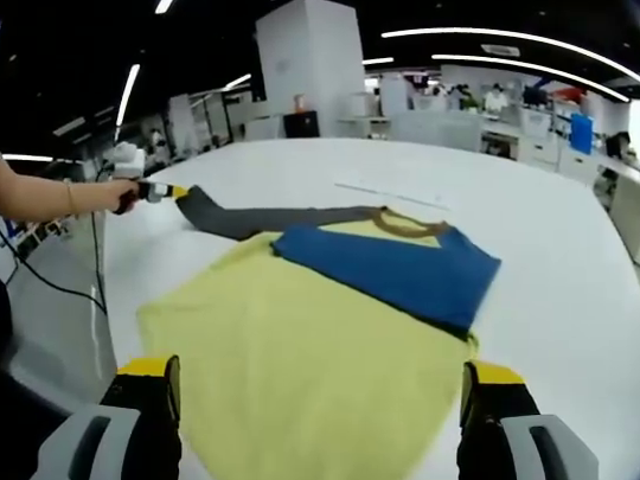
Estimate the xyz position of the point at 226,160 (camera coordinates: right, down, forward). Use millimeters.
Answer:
(-487, -421, 1218)

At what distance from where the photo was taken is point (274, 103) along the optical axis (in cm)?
311.9

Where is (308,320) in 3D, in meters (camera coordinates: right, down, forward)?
(-0.012, 0.085, 0.255)

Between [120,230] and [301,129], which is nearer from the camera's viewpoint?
[120,230]

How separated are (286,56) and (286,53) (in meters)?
0.04

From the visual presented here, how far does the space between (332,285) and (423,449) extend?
0.691ft

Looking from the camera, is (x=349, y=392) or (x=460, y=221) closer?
(x=349, y=392)

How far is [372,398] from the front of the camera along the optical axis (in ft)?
0.56

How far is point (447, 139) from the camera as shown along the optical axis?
0.95 meters

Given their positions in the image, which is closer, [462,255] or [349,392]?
[349,392]

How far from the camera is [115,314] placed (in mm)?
286

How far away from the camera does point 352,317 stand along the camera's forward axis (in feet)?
0.82

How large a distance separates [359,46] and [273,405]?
4093mm

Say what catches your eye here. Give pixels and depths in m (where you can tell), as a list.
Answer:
- grey sleeve (248, 217): 0.505 m
- blue sleeve (391, 273): 0.299 m
- white table (563, 238)
- garment (314, 332): 0.240 m

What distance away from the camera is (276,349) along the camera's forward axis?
0.23m

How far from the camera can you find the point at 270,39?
102.04 inches

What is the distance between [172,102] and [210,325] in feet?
20.04

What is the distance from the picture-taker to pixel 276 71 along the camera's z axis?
2827mm
